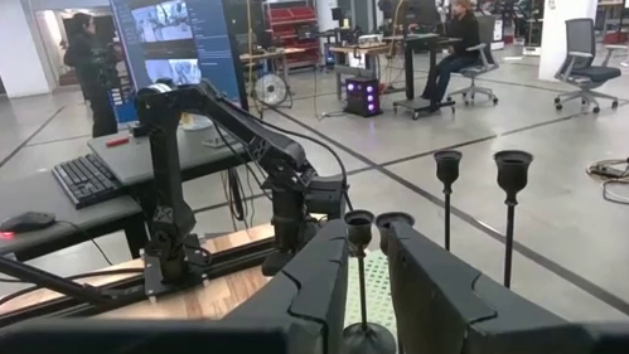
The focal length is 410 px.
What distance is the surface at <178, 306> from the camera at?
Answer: I'd say 31.7 in.
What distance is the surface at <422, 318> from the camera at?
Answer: I'd say 3.1 in.
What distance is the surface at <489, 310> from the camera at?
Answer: I'd say 2.4 in.
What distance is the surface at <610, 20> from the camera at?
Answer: I'd say 197.5 in.
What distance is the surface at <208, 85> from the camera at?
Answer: I'd say 28.3 in.
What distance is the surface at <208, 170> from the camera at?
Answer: I'd say 47.8 in.
